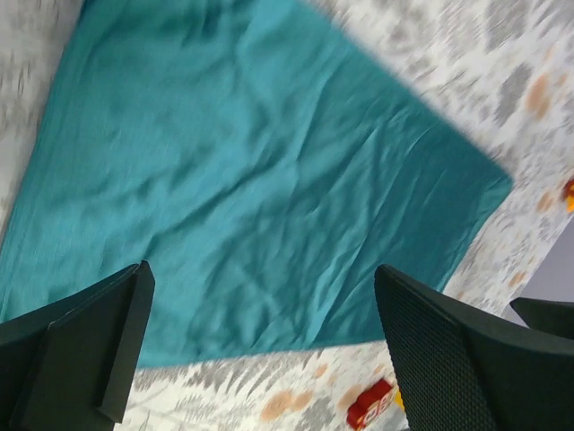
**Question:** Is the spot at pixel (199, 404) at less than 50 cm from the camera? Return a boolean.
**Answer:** True

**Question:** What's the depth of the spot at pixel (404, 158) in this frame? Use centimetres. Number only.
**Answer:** 32.2

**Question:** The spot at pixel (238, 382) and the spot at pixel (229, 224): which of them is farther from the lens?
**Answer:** spot at pixel (238, 382)

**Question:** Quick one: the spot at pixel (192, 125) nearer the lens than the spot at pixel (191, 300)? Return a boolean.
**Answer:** True

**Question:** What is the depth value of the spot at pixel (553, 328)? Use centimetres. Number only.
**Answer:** 40.1

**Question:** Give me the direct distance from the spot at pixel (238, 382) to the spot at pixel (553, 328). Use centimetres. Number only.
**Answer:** 32.3

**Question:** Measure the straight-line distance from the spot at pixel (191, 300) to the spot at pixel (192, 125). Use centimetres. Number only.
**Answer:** 11.2

